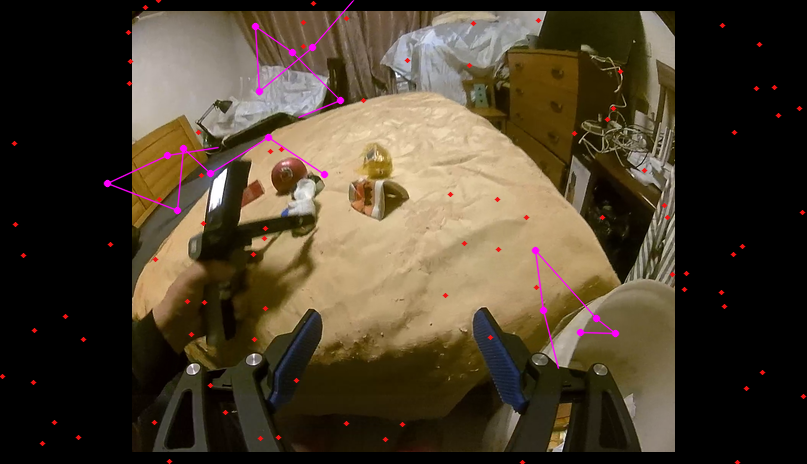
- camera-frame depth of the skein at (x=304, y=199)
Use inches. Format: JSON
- {"estimate_in": 13.1}
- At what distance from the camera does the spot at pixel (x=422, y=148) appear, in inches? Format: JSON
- {"estimate_in": 19.3}
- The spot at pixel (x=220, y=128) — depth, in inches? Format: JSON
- {"estimate_in": 56.7}
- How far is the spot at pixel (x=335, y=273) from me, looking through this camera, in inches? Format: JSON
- {"estimate_in": 10.1}
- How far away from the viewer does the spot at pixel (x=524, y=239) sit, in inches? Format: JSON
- {"estimate_in": 9.2}
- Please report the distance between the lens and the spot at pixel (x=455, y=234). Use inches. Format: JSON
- {"estimate_in": 10.3}
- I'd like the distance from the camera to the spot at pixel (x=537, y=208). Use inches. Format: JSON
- {"estimate_in": 10.5}
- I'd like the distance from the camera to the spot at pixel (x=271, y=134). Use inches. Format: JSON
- {"estimate_in": 48.0}
